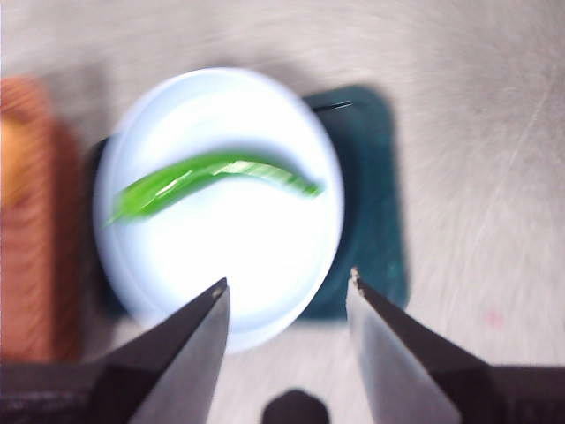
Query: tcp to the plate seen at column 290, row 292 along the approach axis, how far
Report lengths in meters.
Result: 0.119
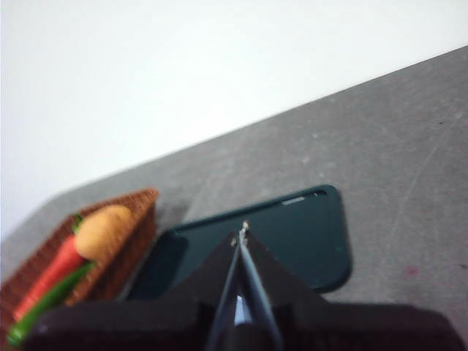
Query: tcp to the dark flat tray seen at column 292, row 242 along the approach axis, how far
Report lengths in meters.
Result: 0.192
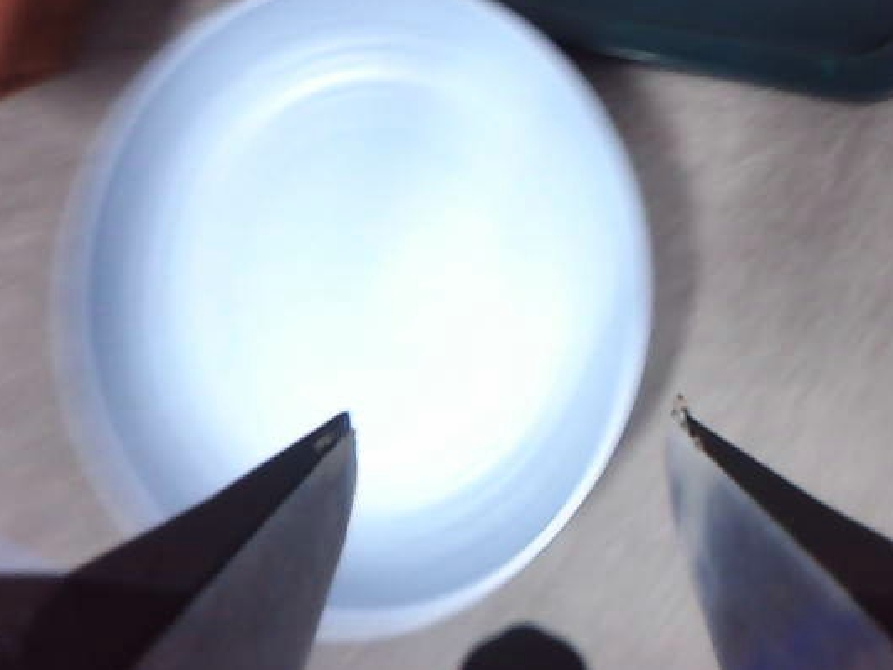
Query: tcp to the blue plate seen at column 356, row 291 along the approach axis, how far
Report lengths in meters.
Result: 0.124
